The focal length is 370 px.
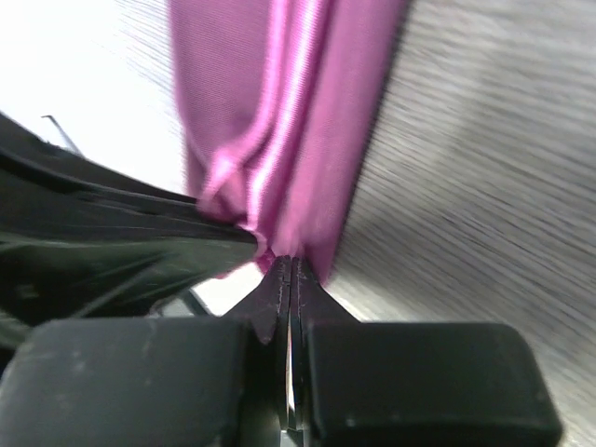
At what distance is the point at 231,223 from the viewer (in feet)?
0.473

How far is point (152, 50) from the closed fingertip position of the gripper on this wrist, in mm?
141

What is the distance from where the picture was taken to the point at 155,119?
22.4 centimetres

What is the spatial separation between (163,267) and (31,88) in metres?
0.579

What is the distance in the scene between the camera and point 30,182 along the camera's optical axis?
0.100 metres

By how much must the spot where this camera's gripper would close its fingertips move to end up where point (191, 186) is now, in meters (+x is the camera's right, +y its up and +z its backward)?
(-0.051, 0.036, -0.031)

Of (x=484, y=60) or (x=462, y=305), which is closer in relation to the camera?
(x=484, y=60)

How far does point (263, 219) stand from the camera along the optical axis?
0.467ft

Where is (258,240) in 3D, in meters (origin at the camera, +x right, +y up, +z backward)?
(-0.017, -0.007, -0.151)

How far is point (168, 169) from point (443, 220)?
0.629 ft

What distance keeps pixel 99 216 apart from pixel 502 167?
0.110 meters

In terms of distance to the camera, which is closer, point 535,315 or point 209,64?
point 535,315

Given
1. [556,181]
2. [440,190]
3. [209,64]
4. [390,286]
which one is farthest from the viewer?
[209,64]

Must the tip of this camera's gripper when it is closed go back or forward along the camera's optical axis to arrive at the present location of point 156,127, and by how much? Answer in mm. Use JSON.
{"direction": "forward", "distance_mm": 78}

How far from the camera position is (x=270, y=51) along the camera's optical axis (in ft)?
0.376

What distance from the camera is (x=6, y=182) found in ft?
0.304

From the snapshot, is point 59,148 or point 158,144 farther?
point 158,144

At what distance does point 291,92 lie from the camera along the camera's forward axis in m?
0.110

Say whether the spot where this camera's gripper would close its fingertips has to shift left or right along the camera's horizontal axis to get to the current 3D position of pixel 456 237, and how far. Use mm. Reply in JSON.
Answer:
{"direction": "right", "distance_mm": 45}

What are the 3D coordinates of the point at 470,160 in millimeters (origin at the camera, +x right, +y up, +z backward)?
(41, 15, -87)

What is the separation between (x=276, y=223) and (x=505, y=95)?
91 mm

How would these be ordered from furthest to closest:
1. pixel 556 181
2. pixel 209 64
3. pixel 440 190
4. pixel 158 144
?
pixel 158 144 > pixel 209 64 > pixel 440 190 > pixel 556 181

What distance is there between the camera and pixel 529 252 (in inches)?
3.31

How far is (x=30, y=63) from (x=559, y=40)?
60.6cm

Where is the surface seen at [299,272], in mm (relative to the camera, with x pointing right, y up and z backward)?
(0, -17, -124)

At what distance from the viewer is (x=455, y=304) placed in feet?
0.347

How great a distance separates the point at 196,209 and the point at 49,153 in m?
0.050
